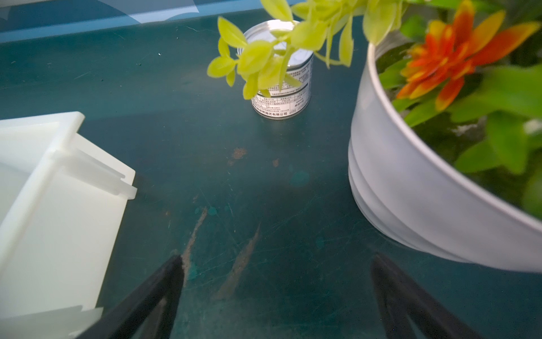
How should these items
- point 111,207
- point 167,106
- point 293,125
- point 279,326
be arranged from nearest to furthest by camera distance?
point 279,326 → point 111,207 → point 293,125 → point 167,106

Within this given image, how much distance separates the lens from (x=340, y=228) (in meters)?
0.161

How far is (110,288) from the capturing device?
155 millimetres

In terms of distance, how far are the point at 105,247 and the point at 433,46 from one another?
0.794 ft

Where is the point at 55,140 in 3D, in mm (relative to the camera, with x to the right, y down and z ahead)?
(-149, -10, 131)

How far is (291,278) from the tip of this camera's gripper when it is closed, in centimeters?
6.7

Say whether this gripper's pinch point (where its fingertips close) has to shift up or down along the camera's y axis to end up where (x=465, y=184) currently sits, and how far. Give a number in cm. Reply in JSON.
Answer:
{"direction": "up", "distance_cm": 4.3}

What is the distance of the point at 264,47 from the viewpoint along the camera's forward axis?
0.080m

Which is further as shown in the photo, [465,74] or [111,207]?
[111,207]

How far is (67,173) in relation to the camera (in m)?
0.127

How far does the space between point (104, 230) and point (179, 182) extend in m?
0.066

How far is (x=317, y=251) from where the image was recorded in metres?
0.155

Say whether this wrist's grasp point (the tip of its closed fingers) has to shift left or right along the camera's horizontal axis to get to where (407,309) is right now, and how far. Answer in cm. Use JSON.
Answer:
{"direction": "right", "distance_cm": 5.1}

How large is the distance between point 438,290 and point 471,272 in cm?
2.9

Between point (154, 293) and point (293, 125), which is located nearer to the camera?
point (154, 293)

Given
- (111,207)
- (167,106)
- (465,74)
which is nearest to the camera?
(465,74)

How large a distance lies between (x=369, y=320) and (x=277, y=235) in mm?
83

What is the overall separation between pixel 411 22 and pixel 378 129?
0.043 m

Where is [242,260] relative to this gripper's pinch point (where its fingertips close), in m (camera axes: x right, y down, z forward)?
(-0.023, 0.029, 0.063)

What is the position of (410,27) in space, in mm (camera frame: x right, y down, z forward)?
(57, -50, 79)

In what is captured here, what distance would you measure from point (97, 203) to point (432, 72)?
222 mm

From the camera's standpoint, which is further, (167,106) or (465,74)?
(167,106)

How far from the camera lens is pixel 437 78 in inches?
2.83

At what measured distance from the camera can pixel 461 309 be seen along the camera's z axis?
13.0 centimetres

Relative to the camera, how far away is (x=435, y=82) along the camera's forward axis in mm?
72

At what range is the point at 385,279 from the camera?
0.083 m

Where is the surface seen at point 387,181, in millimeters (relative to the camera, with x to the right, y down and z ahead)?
(52, 10, 86)
